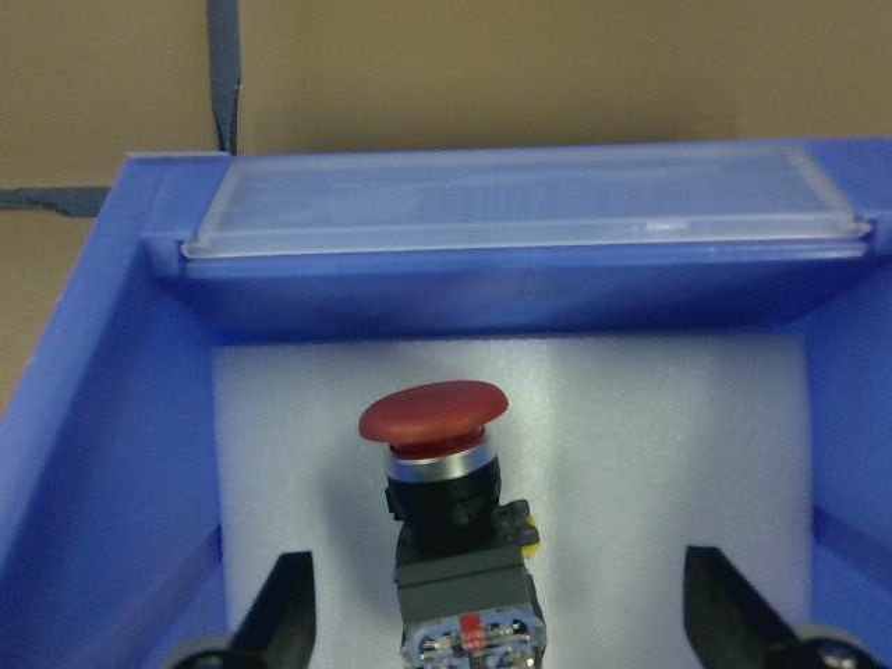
(1) How much distance separates the camera from the blue bin?
Solution: 0.148 m
(2) How much distance separates the camera from the red cap?
Solution: 0.157 m
(3) length the red cap please
Solution: 0.037 m
